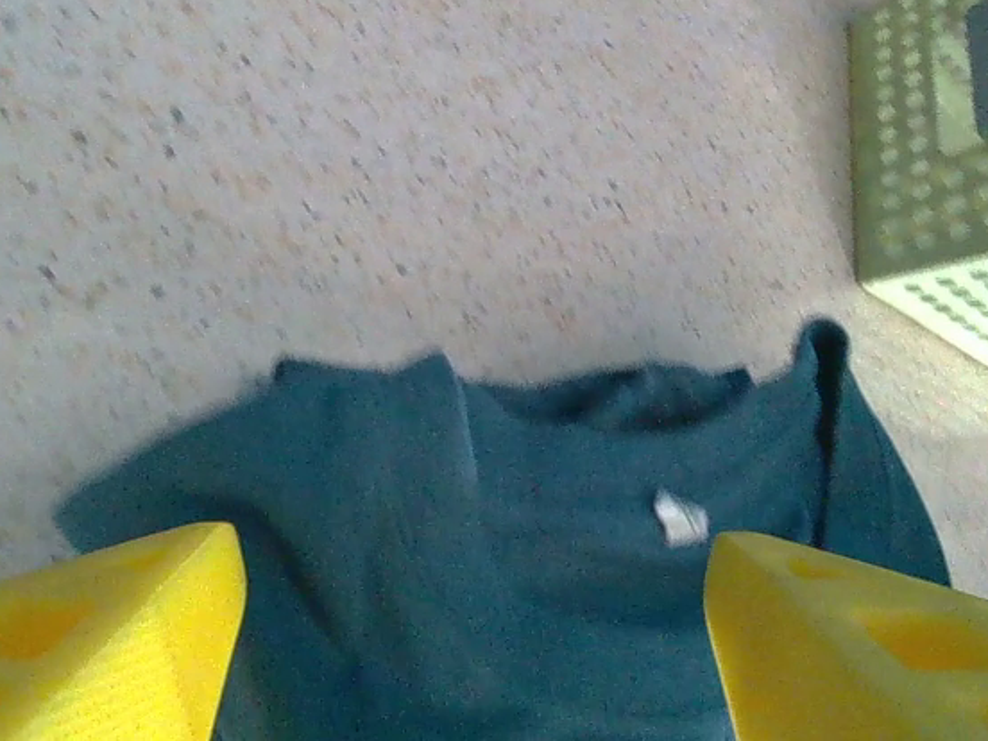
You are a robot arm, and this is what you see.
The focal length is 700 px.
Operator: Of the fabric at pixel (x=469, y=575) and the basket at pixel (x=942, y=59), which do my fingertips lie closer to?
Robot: The fabric
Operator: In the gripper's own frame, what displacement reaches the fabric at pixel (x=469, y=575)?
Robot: Left 1 mm, down 32 mm, forward 27 mm
